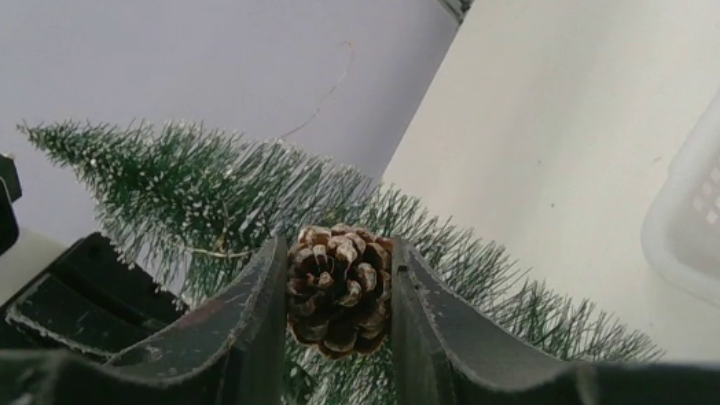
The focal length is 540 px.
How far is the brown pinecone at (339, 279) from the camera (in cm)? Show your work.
Real span ≈ 3.5 cm
Endpoints: (338, 359), (341, 226)
Span in the image = √((341 - 338)² + (359 - 226)²) = 133 px
Depth = focal length · real span / span in the image = 540 · 3.5 / 133 = 14.2 cm
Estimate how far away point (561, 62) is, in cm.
61.0
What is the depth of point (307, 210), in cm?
19.7
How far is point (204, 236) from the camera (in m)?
0.195
